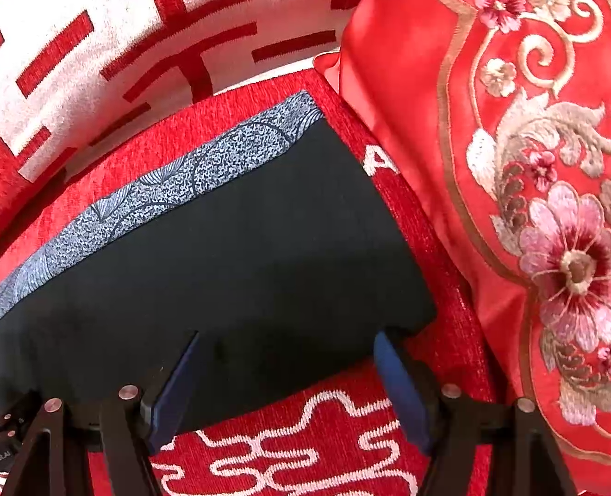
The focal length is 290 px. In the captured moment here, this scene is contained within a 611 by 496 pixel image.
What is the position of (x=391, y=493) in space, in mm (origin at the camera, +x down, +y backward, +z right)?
(122, -98, 46)

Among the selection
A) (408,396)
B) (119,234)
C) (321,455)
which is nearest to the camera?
(408,396)

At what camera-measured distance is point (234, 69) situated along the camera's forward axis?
186mm

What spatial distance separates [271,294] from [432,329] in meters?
0.079

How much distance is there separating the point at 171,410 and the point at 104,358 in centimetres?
10.0

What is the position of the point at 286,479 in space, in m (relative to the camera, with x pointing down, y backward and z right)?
(0.113, -0.106, -0.008)

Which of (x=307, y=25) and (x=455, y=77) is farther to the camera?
(x=307, y=25)

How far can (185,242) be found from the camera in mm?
144

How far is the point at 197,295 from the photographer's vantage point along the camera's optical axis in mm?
135

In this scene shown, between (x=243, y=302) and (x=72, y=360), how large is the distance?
0.435ft

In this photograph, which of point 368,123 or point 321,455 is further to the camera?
point 368,123

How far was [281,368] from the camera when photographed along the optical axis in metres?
0.122

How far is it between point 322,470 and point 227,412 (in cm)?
5.5

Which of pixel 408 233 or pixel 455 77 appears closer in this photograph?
pixel 455 77

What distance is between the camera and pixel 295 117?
162 millimetres

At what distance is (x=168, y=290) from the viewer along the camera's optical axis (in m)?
0.138

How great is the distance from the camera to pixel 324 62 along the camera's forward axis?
0.587 feet

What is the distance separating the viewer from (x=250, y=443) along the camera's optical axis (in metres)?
0.113

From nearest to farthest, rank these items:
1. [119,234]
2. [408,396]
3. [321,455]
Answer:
[408,396] → [321,455] → [119,234]

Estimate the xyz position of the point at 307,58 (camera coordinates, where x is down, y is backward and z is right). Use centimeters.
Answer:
(-15.8, -20.0, 0.4)

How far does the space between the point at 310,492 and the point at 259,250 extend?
128 mm

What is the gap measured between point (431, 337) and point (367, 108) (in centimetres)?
12.9

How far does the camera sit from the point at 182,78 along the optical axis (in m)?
0.172
